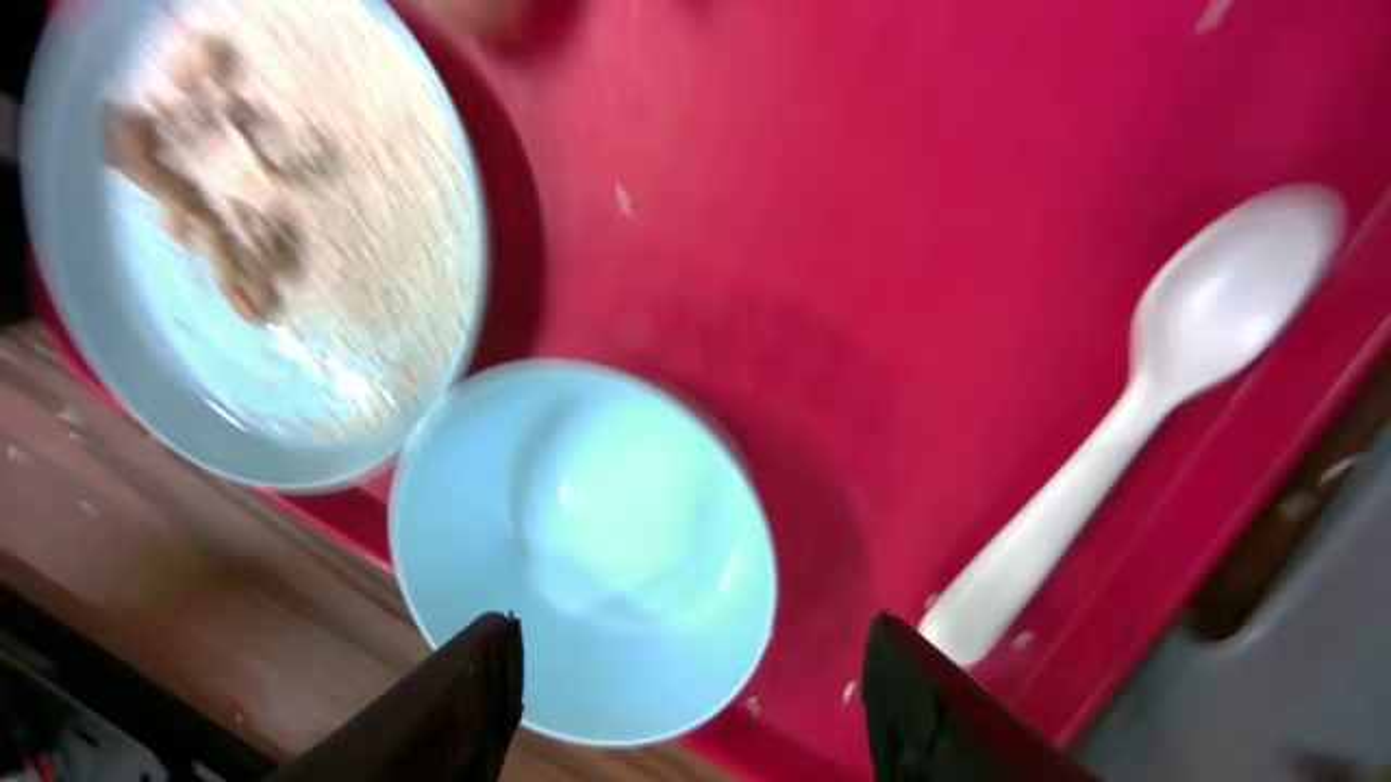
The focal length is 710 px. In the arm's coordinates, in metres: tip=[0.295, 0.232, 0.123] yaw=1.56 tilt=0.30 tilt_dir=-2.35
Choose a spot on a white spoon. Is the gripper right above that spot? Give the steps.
White spoon: pixel (1224, 294)
Spot straight below the gripper: (783, 409)
Gap right in the image ≈ 0.113 m
Gap up in the image ≈ 0.039 m
Image right, in the arm's axes = (cos(yaw), sin(yaw)) = (cos(1.56), sin(1.56)) = (0.011, 1.000)
Image up, in the arm's axes = (-sin(yaw), cos(yaw)) = (-1.000, 0.011)
Move = gap right × image right + gap up × image up = 0.113 × (0.011, 1.000) + 0.039 × (-1.000, 0.011) = (-0.038, 0.113) m
New position = tip + move = (0.295, 0.232) + (-0.038, 0.113) = (0.257, 0.345) m
Distance to move = √((-0.038)² + 0.113²) = 0.119 m
Lined up (within 0.02 m)? 0.119 ≥ 0.02, so no
